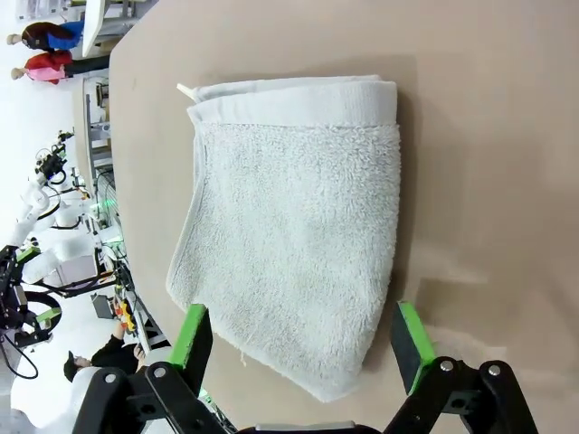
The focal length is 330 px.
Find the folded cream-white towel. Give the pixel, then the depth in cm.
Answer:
(294, 244), 18.2 cm

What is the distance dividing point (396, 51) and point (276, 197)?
100mm

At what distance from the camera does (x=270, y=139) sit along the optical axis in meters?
0.17

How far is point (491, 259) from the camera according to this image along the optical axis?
4.56 inches

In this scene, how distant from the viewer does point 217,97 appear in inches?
8.90

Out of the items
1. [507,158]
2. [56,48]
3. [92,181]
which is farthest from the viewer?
[56,48]

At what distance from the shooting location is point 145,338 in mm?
1816

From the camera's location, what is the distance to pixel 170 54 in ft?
1.03

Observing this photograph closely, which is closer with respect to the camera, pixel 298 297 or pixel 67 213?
pixel 298 297

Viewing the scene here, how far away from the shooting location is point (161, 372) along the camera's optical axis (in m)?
0.09

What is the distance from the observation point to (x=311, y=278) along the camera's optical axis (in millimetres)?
176

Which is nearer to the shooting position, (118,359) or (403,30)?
(403,30)

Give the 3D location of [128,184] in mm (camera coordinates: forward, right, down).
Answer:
(588, -319, -75)

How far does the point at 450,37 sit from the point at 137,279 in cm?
78.8

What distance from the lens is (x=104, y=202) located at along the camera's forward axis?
6.555ft

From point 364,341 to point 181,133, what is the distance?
274mm

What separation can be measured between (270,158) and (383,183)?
0.07 meters

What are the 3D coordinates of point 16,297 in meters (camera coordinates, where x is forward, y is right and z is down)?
(0.360, -0.410, 0.111)
